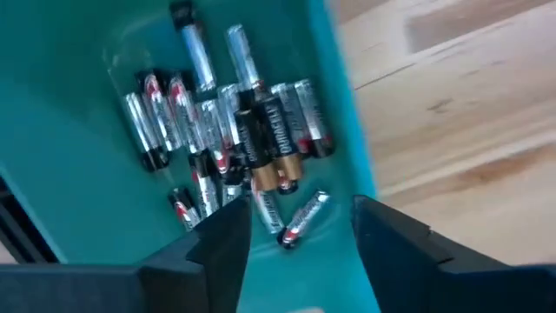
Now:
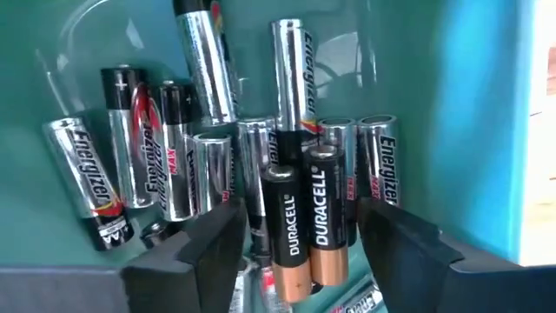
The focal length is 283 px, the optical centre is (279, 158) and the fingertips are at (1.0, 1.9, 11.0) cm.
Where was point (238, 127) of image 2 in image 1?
[217, 92]
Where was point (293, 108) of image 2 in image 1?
[246, 77]
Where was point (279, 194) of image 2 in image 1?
[244, 122]
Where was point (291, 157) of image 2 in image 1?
[251, 105]
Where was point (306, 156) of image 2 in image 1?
[259, 103]
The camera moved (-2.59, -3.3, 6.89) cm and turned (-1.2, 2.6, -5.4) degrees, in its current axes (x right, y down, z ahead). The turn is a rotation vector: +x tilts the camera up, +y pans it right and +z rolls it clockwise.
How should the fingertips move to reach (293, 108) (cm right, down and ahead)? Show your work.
Match in image 1: (246, 77)
Lens distortion: small
Without the rotation = (246, 77) rotated by (1.2, -2.6, 5.4) degrees = (241, 67)
Parallax in x = 241 − 293 = -52 px
Pixels from centre = 241 − 279 = -38 px
Depth = (focal length × move right − pixels from centre × move ahead) ÷ parallax = (283 × (-2.59) − (-38) × 6.89) ÷ (-52) = (-732.97 − (-261.82)) ÷ (-52) = -471.15 ÷ (-52) = 9.1 cm
Right of the camera = (x − centre x) × depth ÷ focal length = (293 − 279) × 9.1 ÷ 283 = 0.5 cm
Down from the camera = (y − centre y) × depth ÷ focal length = (108 − 158) × 9.1 ÷ 283 = -1.6 cm
Offset = (right, down, depth) − fingertips = (0.5, -1.6, 9.1) − (1.0, 1.9, 11.0) = (-0.5, -3.5, -1.9) cm
Is that point where the fingertips would close? no
